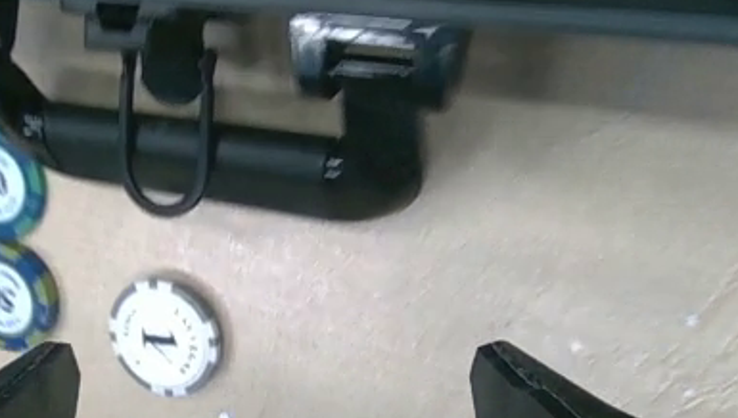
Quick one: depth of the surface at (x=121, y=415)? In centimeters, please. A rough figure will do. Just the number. 28
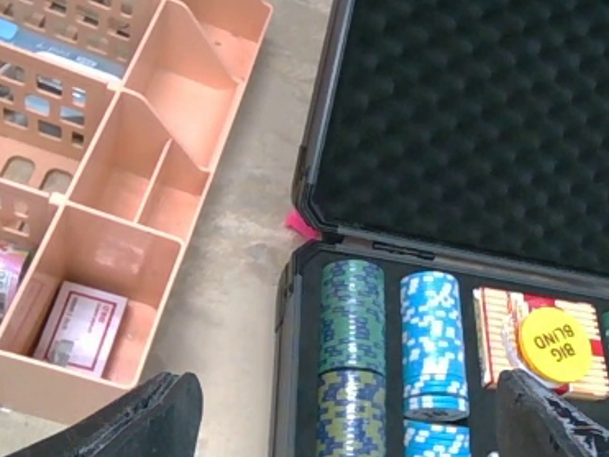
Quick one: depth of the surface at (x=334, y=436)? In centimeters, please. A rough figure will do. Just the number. 37
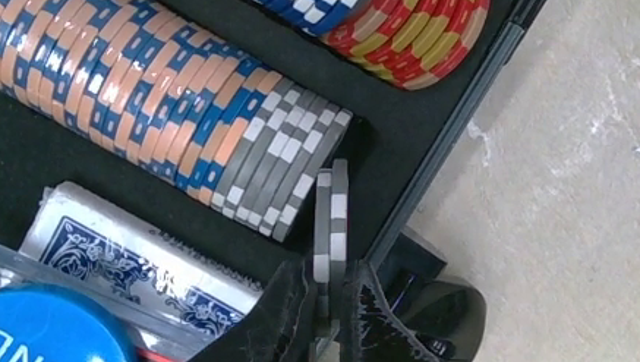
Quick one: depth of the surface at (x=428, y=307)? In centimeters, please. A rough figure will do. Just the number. 19
